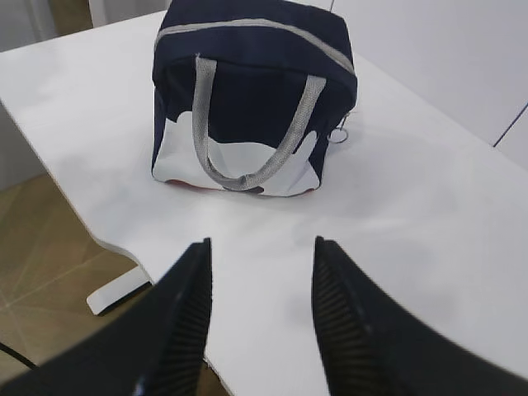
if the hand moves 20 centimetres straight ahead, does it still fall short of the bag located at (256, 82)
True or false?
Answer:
True
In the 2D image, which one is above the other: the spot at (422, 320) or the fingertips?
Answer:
The fingertips
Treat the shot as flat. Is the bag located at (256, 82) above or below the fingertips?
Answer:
Above
